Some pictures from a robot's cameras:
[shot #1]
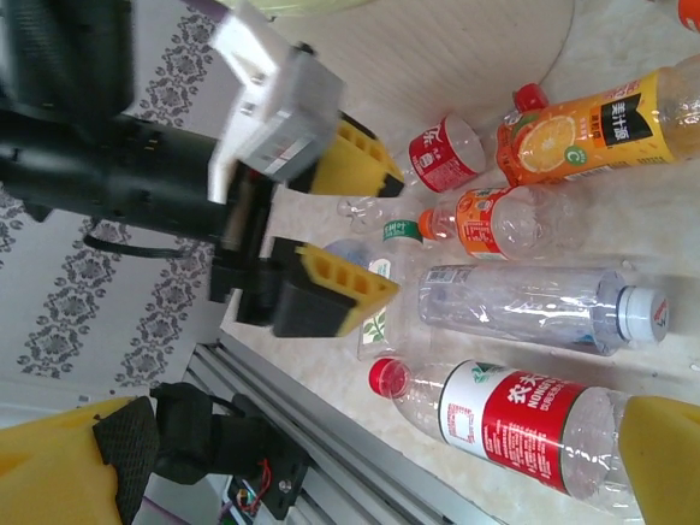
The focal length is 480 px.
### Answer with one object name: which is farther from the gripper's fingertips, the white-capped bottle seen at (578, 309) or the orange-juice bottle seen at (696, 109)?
the orange-juice bottle

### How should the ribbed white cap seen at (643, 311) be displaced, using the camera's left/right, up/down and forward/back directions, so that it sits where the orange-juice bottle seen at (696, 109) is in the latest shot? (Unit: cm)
right: 3.7 cm, then up: 11.9 cm, then forward: 1.0 cm

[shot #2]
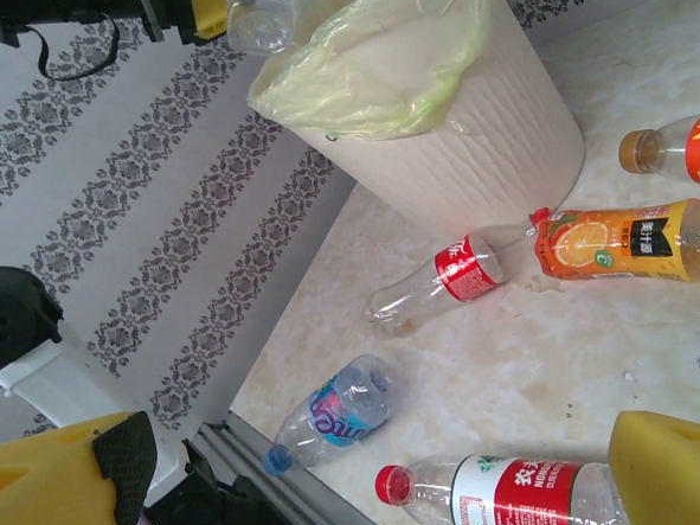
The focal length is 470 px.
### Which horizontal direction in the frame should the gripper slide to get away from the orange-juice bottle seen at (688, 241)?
left

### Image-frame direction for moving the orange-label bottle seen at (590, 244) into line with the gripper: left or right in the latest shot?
left

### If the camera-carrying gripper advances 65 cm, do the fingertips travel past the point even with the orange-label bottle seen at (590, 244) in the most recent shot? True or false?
true

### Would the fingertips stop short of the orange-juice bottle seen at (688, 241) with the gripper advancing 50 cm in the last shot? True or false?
false

